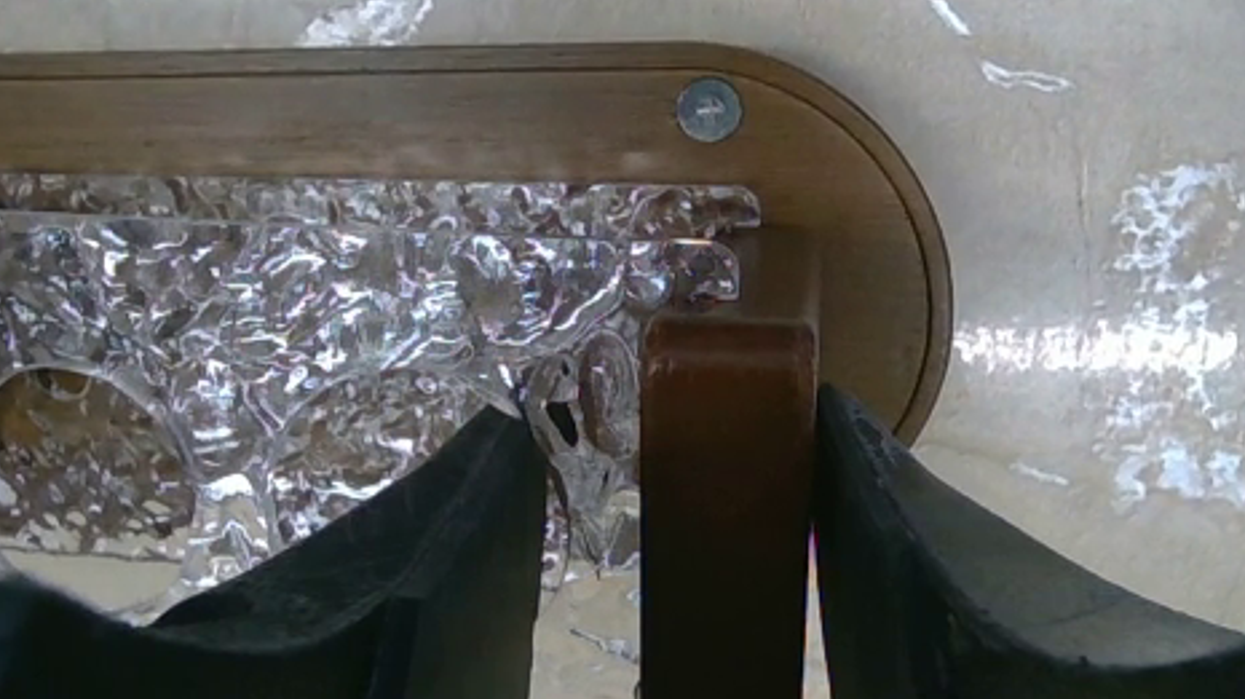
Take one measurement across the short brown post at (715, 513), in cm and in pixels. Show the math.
Actual size: about 1.9 cm
Edges: (640, 512), (808, 516)
Size in the image = sqrt((808 - 640)^2 + (516 - 512)^2) = 168 px
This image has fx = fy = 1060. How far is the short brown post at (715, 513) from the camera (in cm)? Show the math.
Distance from the camera = focal length * actual size / size in the image = 1060 * 1.9 / 168 = 12.0 cm
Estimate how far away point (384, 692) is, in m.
0.064
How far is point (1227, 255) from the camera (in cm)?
21.2
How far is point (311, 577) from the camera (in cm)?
8.1
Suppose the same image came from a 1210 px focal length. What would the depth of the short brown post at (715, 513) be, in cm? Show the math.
Distance from the camera = focal length * actual size / size in the image = 1210 * 1.9 / 168 = 13.7 cm
